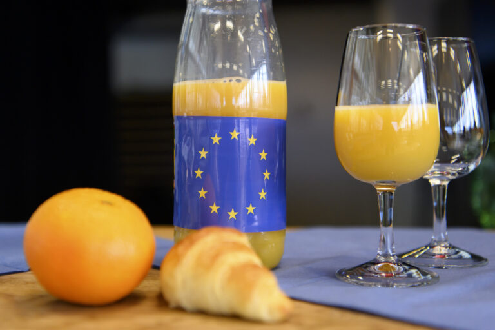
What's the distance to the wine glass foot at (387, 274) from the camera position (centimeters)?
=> Approximately 51.9 centimeters
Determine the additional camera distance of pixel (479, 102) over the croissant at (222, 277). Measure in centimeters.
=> Approximately 17.4 centimeters
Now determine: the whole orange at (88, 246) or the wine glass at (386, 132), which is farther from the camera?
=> The wine glass
